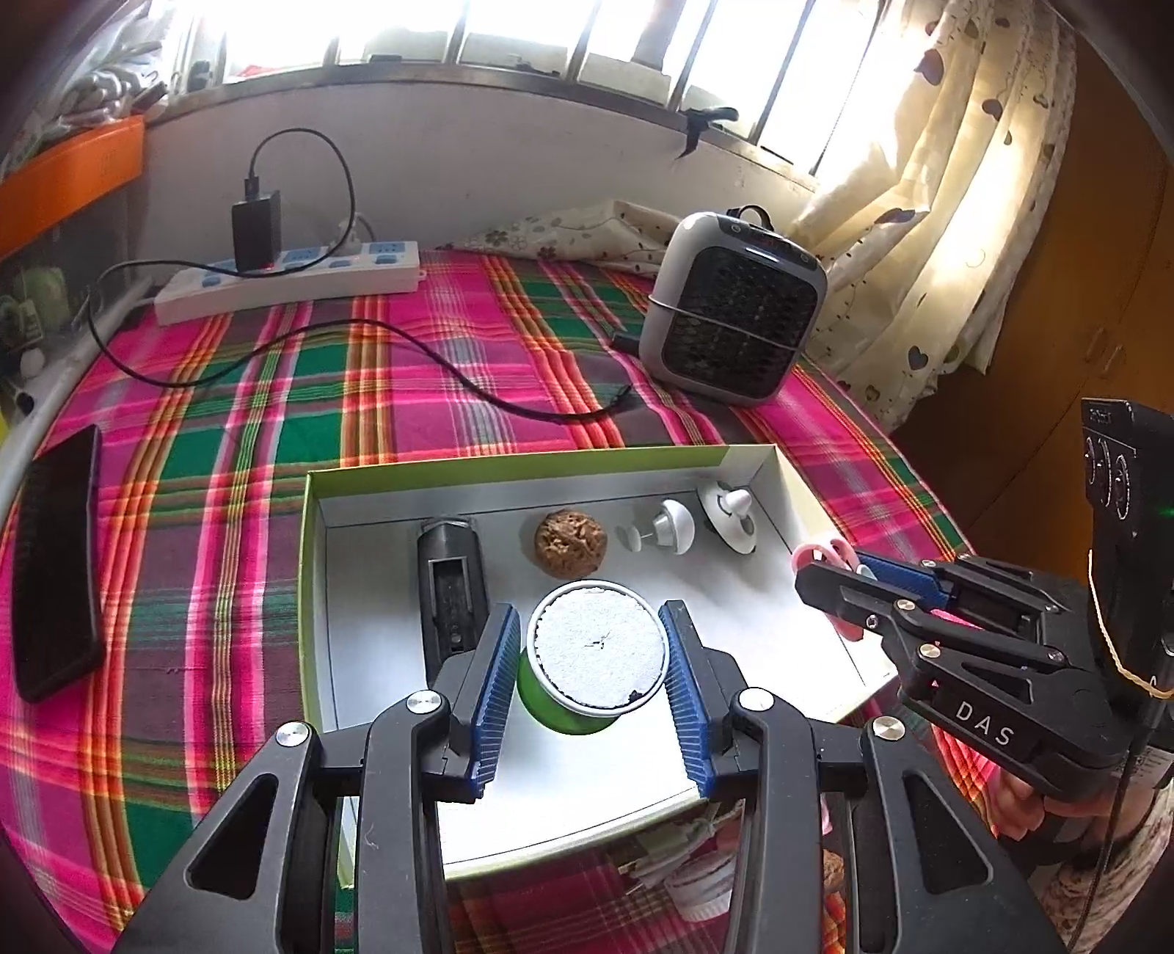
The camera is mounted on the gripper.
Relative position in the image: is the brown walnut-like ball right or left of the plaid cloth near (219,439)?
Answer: right
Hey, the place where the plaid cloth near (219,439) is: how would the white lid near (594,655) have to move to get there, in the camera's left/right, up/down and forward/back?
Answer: left by 20.5 centimeters / up by 6.8 centimeters / forward by 9.0 centimeters
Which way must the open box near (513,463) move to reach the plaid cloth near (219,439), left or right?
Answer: left
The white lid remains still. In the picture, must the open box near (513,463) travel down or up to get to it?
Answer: down
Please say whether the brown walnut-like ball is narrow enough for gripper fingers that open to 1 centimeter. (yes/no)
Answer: no
